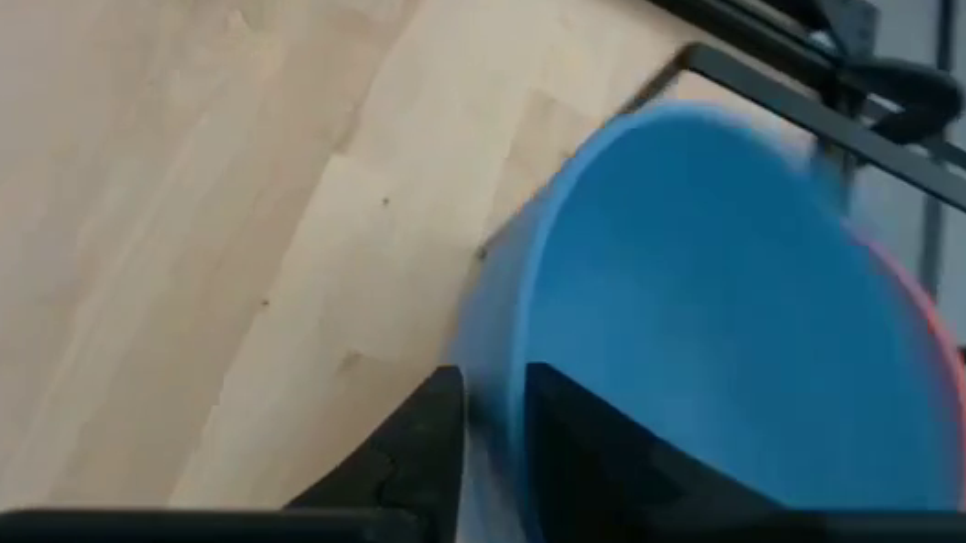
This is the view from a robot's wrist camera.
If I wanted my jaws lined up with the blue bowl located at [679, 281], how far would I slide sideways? 0.068 meters to the right
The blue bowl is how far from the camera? ~0.187 meters
